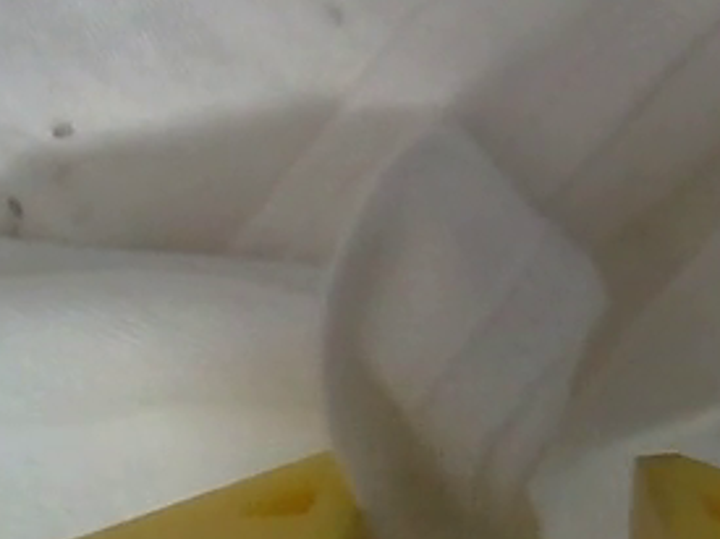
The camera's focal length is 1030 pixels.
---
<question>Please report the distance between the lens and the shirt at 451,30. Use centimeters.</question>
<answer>9.5 centimeters</answer>
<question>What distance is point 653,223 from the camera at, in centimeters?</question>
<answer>10.0 centimeters</answer>
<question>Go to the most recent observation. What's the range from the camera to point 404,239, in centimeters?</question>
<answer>8.6 centimeters</answer>
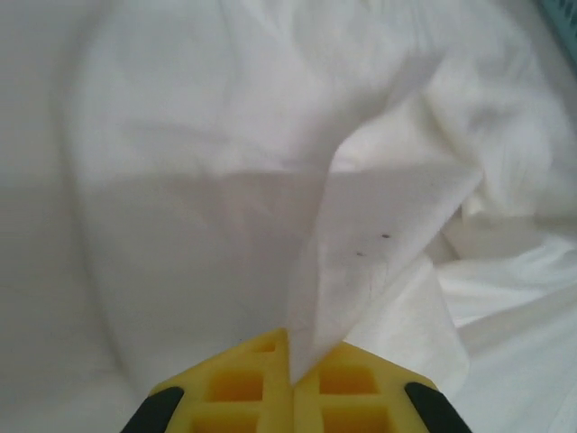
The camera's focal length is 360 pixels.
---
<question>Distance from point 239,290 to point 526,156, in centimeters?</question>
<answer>24.3 centimeters</answer>
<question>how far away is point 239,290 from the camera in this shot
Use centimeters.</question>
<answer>18.0 centimeters</answer>
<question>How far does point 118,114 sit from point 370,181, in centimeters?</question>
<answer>14.9 centimeters</answer>
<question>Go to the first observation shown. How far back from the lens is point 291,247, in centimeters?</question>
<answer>10.7 centimeters</answer>
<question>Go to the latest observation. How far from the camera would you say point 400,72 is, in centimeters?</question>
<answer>29.2 centimeters</answer>
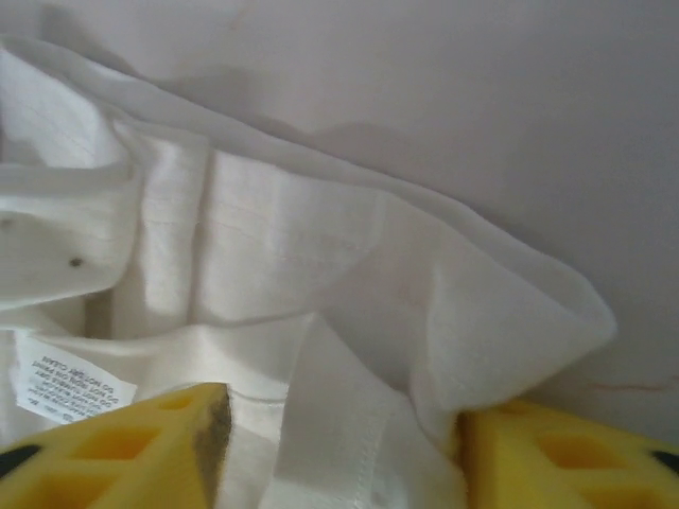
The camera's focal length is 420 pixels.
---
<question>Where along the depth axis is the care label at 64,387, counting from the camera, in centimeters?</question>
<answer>10.6 centimeters</answer>
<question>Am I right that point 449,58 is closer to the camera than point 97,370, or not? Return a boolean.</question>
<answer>true</answer>
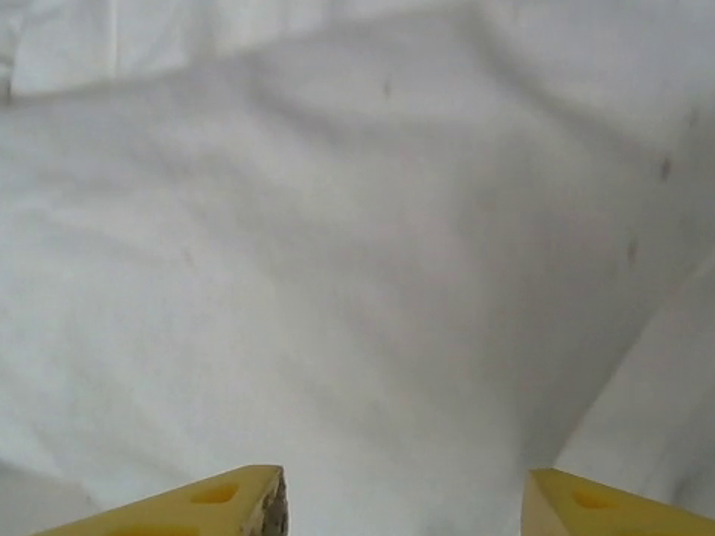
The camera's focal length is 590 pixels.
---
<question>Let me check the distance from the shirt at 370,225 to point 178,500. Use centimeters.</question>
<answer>12.4 centimeters</answer>
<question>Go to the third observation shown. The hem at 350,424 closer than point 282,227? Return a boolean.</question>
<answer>true</answer>
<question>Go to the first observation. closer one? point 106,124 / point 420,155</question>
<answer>point 420,155</answer>
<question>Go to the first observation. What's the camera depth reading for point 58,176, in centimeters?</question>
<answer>11.4 centimeters</answer>
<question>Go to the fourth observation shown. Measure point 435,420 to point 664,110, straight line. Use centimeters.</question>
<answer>11.1 centimeters</answer>
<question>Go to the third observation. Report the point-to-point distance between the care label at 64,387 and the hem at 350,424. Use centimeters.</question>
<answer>7.7 centimeters</answer>
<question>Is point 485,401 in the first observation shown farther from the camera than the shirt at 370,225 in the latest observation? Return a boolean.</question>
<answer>false</answer>
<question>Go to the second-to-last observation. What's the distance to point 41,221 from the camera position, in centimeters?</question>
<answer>9.0 centimeters</answer>
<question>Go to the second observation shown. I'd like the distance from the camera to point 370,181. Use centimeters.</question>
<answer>21.7 centimeters</answer>
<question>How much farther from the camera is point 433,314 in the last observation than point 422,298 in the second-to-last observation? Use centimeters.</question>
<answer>8.7 centimeters</answer>
